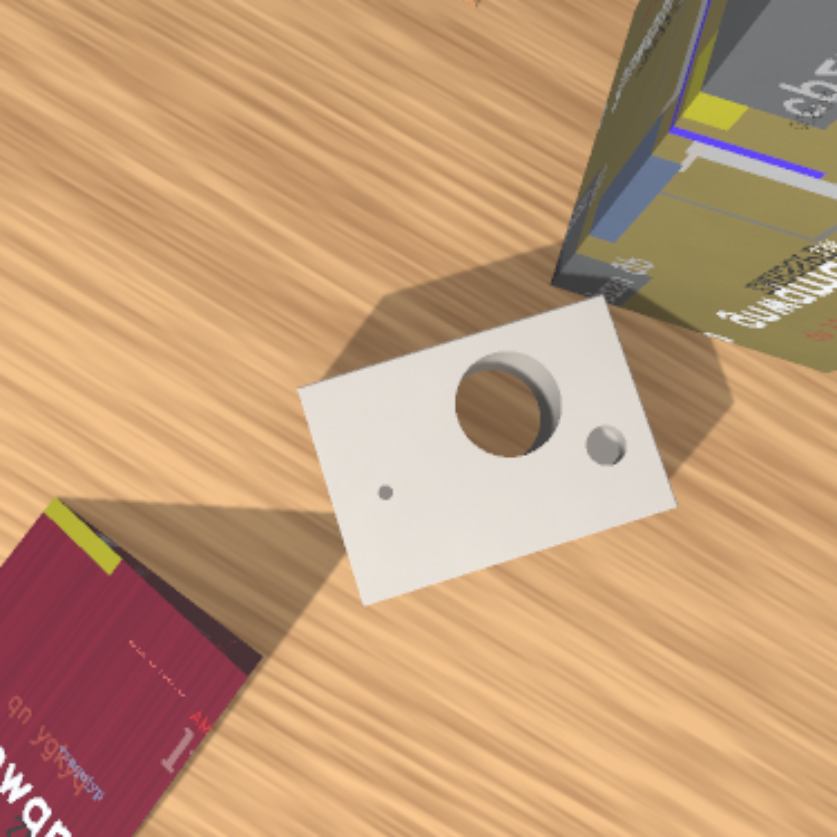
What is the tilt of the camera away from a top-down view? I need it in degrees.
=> 6
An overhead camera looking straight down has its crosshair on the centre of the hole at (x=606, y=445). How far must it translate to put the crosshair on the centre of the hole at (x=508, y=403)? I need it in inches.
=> 1.2
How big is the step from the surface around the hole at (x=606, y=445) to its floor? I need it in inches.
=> 0.3
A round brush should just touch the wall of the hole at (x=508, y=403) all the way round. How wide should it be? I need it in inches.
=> 1.2
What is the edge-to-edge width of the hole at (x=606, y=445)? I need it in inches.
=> 0.5
